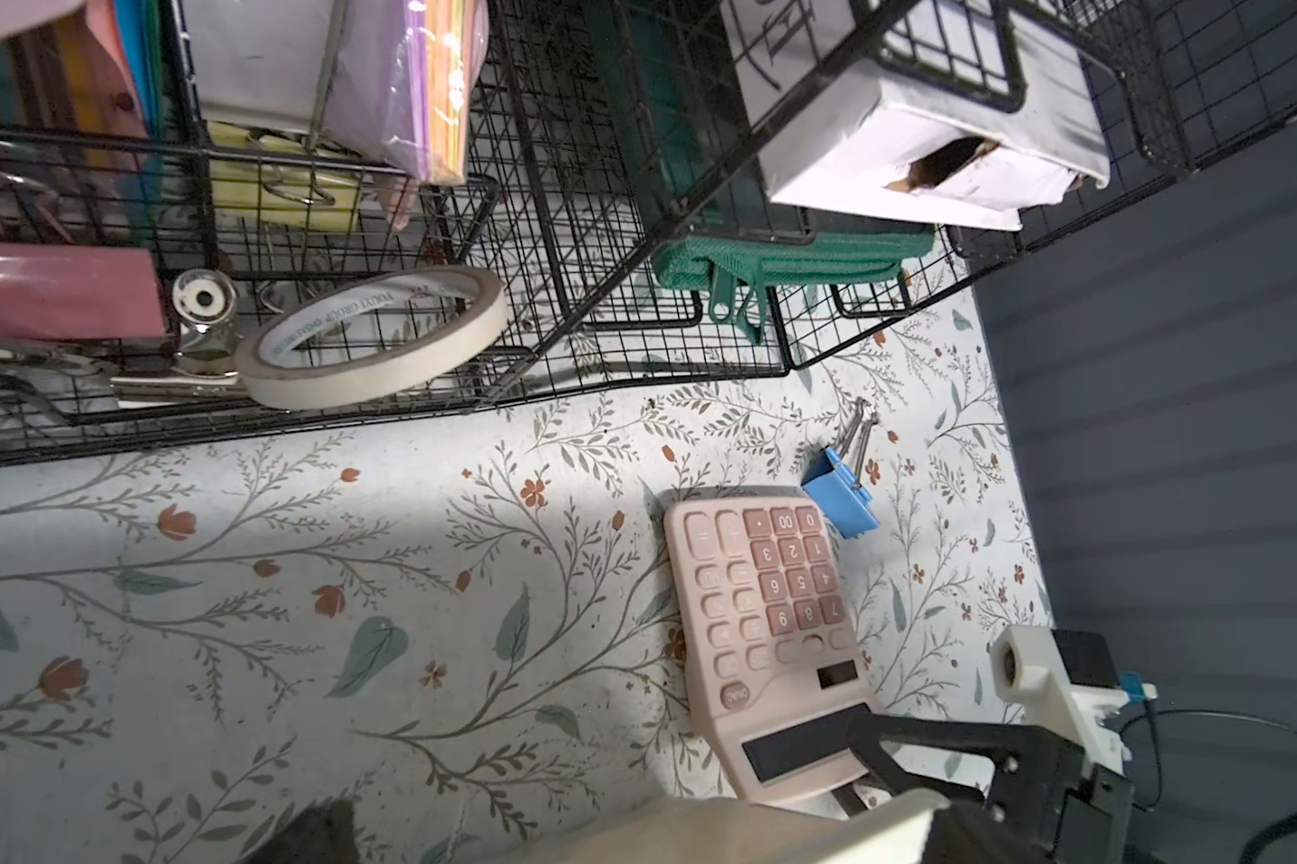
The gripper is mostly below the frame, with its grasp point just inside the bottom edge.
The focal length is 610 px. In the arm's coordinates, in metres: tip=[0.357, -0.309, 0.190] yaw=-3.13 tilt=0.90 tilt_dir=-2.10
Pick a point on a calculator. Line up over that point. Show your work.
Calculator: at (770, 626)
Spot straight below the gripper: (391, 738)
Offset right in the picture ≈ 0.181 m
Offset up in the picture ≈ 0.043 m
Picture right, in the arm's axes = (cos(yaw), sin(yaw)) = (cos(-3.13), sin(-3.13)) = (-1.000, -0.012)
Picture up, in the arm's axes = (-sin(yaw), cos(yaw)) = (0.012, -1.000)
Move = offset right × picture right + offset up × picture up = 0.181 × (-1.000, -0.012) + 0.043 × (0.012, -1.000) = (-0.180, -0.045) m
Goal = tip + move = (0.357, -0.309) + (-0.180, -0.045) = (0.177, -0.354) m
Distance to move = √((-0.180)² + (-0.045)²) = 0.186 m
Lined up before moving (within 0.02 m)? 0.186 ≥ 0.02, so no
